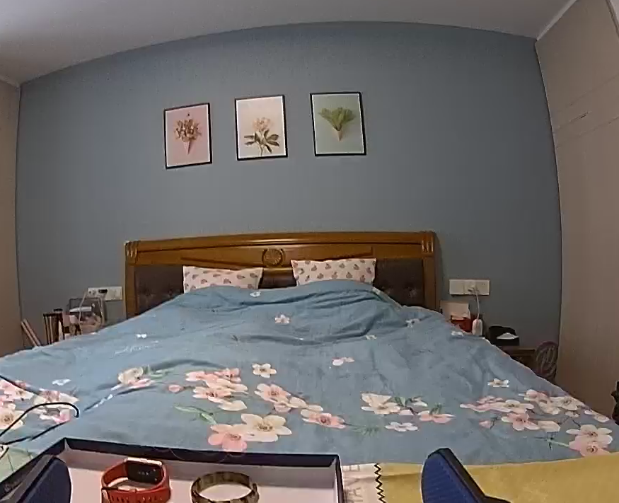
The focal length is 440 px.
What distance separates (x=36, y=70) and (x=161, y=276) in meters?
1.888

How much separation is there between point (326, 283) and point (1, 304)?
2.177 metres

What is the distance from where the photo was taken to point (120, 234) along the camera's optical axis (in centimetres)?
257.7

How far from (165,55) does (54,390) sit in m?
2.371

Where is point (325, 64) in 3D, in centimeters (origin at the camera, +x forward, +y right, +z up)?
(253.6, 12.8, 116.8)

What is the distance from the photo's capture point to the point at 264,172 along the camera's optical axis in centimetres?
253.5

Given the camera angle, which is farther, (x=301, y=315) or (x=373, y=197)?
(x=373, y=197)

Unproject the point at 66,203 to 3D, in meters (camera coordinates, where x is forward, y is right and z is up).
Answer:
(2.608, -1.612, 0.388)

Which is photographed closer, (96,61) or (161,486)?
(161,486)

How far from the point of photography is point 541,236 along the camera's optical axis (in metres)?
2.438

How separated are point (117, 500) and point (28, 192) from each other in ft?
9.938

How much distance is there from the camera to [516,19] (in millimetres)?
2268

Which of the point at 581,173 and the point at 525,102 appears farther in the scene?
the point at 525,102

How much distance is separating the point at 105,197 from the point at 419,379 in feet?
7.581

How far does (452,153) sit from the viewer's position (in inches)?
97.67

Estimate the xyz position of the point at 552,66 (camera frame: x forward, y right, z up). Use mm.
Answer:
(2283, 1565, 1244)

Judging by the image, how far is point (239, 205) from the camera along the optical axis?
2.539 m

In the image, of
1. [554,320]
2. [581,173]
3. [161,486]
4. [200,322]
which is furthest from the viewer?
[554,320]

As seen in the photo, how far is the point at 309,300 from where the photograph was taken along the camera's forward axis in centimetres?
207.9

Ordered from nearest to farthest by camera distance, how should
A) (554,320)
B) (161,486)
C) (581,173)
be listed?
(161,486) → (581,173) → (554,320)

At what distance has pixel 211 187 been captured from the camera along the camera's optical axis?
2550 mm

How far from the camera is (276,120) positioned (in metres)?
2.539

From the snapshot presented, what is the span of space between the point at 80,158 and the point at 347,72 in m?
1.814
